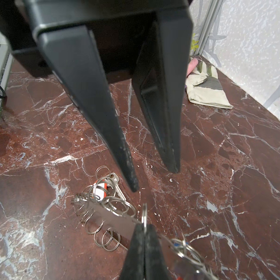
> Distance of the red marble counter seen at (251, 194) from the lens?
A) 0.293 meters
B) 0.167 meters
A)
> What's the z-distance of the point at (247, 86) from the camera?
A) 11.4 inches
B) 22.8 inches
B)
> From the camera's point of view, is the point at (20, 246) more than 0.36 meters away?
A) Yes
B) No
B)
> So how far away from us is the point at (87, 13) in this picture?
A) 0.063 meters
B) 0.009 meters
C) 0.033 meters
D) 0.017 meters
A)
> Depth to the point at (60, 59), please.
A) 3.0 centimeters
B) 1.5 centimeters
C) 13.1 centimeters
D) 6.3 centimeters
D)
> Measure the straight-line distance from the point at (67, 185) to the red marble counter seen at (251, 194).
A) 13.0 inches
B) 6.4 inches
A)
